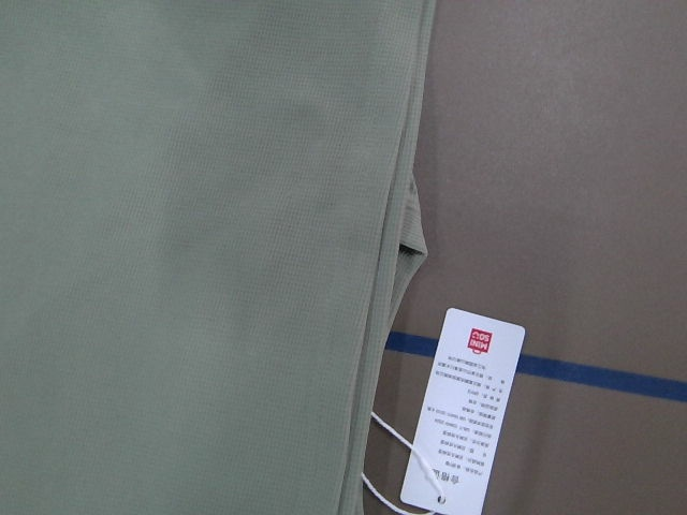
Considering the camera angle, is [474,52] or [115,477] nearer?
[115,477]

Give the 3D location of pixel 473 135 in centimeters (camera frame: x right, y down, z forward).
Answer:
(7.0, -6.5, 26.8)

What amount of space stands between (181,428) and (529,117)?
0.244m

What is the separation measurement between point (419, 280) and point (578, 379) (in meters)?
0.093

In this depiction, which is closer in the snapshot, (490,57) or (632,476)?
(632,476)

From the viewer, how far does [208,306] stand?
0.257 metres

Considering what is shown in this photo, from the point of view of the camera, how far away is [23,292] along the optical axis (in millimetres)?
263

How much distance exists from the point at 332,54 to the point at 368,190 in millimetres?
79

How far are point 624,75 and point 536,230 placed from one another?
99 mm

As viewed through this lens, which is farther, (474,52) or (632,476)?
(474,52)

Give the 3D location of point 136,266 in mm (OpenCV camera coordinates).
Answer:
(-110, 6, 262)

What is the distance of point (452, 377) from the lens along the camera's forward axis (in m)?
0.253

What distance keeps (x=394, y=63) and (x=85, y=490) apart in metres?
0.272

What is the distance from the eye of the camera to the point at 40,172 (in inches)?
10.82

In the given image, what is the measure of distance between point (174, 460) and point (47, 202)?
0.155 meters

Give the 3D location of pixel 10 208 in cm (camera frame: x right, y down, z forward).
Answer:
(-18.3, -2.6, 27.0)

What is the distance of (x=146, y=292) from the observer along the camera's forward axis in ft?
0.851

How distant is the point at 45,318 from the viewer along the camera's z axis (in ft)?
0.858

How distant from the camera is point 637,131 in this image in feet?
0.863

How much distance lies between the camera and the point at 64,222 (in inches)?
10.56

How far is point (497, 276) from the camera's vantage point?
25.8 cm
